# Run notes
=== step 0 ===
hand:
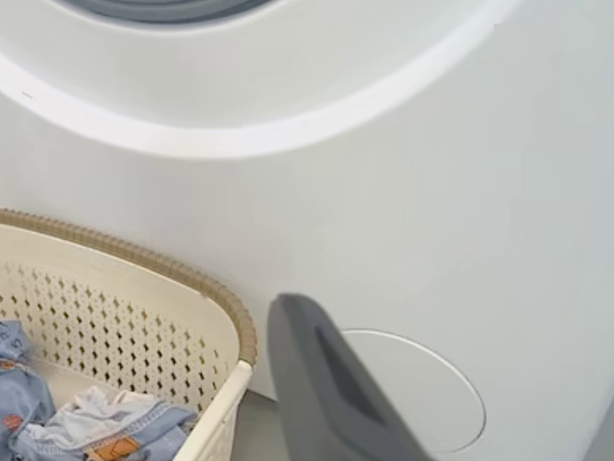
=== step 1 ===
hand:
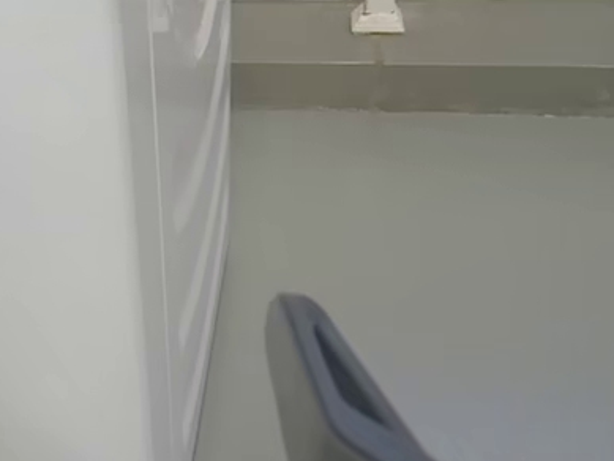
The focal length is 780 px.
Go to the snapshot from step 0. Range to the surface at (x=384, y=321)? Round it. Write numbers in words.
forty-eight centimetres

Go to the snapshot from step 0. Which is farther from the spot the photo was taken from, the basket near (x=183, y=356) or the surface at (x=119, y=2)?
the basket near (x=183, y=356)

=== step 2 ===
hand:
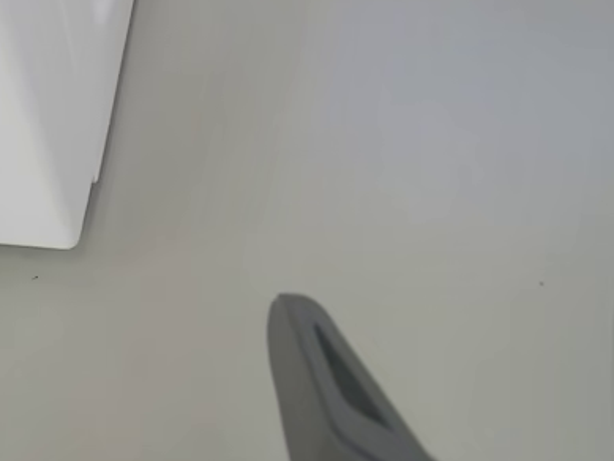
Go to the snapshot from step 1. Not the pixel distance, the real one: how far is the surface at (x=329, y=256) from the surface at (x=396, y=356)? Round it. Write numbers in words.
fifteen centimetres

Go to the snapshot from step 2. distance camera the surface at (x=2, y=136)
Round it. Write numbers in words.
twenty-five centimetres

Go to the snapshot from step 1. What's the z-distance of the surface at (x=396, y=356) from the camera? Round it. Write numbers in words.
seventy-five centimetres

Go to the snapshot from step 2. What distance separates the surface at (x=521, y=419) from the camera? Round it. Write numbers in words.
thirty-five centimetres

